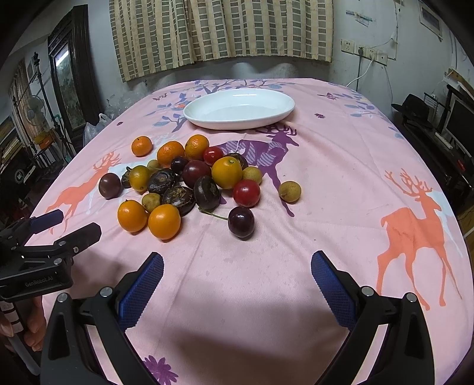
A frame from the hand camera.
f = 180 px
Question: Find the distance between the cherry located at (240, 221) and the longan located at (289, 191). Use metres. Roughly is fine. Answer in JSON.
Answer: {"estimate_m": 0.07}

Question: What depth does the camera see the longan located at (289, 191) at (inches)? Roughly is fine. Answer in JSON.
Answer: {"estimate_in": 8}

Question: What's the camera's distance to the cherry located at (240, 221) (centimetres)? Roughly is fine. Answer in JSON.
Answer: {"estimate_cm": 17}

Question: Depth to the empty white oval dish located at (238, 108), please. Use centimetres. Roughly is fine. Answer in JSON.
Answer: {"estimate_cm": 42}

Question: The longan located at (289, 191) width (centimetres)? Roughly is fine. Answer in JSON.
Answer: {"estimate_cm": 3}

